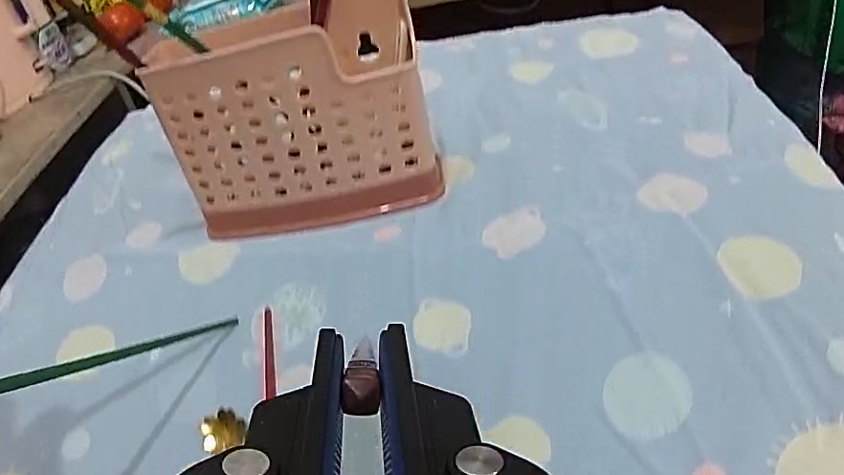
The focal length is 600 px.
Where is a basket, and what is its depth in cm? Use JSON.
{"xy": [299, 125], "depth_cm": 38.9}
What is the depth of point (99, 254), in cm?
47.4
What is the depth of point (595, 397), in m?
0.265
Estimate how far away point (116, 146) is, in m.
0.641
